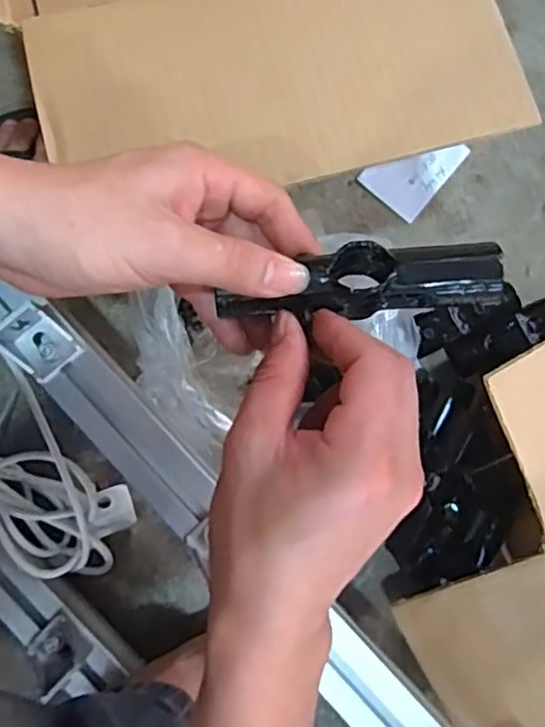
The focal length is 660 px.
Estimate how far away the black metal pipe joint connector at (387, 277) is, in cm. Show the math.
Endpoints: (215, 296), (506, 296)
Real size ≈ 13.5 cm
Size in pixels = 506 − 215 = 291 px
Distance from the camera = focal length × real size / size in pixels = 660 × 13.5 / 291 = 30.6 cm
